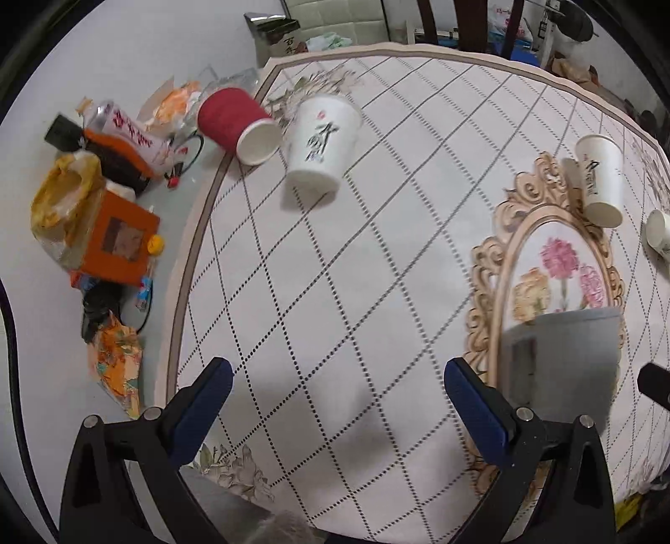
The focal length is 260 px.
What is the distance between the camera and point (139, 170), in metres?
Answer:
0.333 m
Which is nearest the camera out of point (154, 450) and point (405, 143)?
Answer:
Point (154, 450)
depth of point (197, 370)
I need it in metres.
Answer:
0.252 m
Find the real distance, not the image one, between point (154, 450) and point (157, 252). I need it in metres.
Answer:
0.346 m
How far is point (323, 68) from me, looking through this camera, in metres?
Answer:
0.309 m
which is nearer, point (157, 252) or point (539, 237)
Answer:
Point (539, 237)
